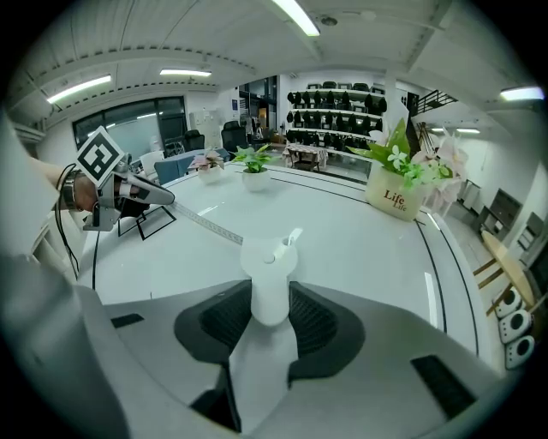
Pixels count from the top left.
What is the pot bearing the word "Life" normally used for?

Holding plants or flowers

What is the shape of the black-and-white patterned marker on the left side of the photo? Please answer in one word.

Square

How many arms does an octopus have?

An octopus has eight arms.

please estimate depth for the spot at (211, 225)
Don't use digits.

Nineteen centimetres

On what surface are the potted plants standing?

A white tabletop

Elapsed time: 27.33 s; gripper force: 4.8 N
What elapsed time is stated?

The stated elapsed time is 27.33 s.

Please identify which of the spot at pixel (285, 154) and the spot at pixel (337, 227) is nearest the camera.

The spot at pixel (337, 227)

